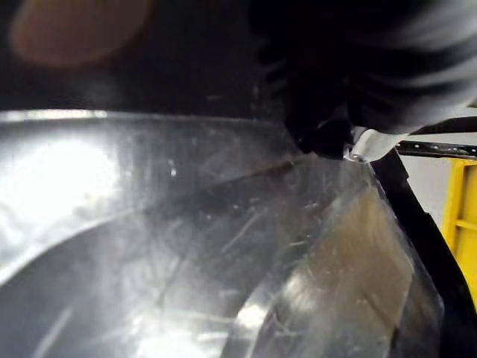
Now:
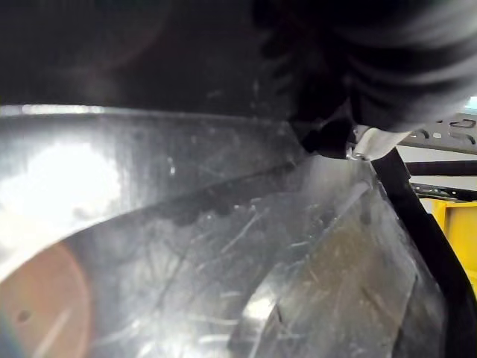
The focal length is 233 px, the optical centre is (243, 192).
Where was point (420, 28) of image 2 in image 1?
on the gripper
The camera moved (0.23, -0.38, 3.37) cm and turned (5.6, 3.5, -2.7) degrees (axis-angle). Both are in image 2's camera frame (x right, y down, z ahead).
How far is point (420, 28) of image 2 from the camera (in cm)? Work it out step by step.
Match in image 1: it moves with the camera, so can't triangulate
Depth: about 5.3 cm
